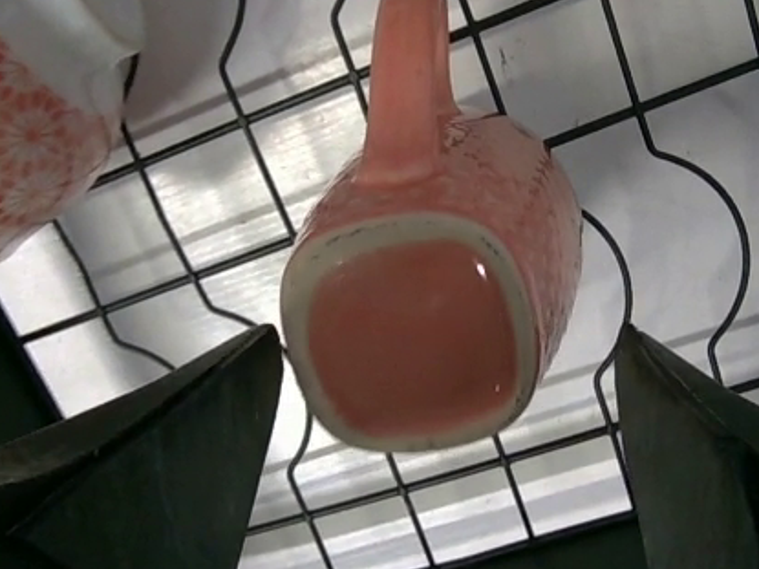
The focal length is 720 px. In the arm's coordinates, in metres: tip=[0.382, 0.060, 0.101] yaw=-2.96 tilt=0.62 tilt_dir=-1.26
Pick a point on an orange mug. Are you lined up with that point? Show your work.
Orange mug: pixel (427, 308)
Spot straight below the gripper: (444, 347)
Gap right in the image: about 0.001 m
Gap up in the image: about 0.018 m
Image right, in the arm's axes = (cos(yaw), sin(yaw)) = (cos(-2.96), sin(-2.96)) = (-0.984, -0.181)
Image up, in the arm's axes = (-sin(yaw), cos(yaw)) = (0.181, -0.984)
Move = gap right * image right + gap up * image up = 0.001 * (-0.984, -0.181) + 0.018 * (0.181, -0.984) = (0.002, -0.018) m
Target = tip + move = (0.382, 0.060) + (0.002, -0.018) = (0.384, 0.042) m
Length of the move = sqrt(0.002^2 + (-0.018)^2) = 0.018 m
Lined up (within 0.02 m)? 0.018 < 0.02, so yes
